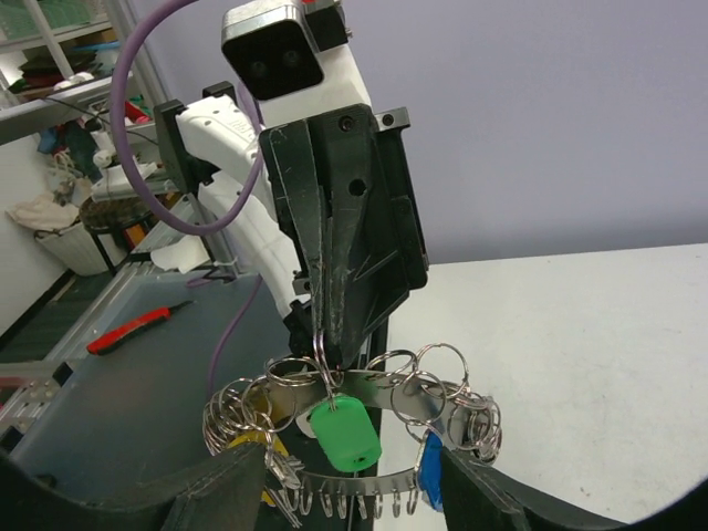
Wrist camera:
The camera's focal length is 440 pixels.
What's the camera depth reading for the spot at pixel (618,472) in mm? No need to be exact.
441

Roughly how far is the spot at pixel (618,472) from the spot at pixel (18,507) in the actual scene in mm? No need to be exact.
535

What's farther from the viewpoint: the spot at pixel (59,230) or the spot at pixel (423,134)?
spot at pixel (59,230)

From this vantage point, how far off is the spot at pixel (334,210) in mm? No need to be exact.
197

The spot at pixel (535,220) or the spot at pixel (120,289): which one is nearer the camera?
spot at pixel (535,220)

